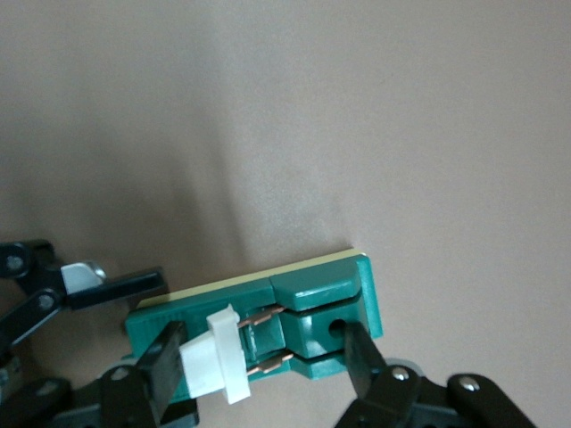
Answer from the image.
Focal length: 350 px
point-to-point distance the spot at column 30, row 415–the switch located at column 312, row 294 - 0.100 m
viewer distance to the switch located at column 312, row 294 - 0.148 m
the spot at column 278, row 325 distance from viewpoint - 0.159 m
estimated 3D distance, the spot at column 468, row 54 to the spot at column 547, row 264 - 0.142 m
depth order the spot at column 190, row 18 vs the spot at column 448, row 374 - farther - The spot at column 448, row 374
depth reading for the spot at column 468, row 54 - 0.202 m
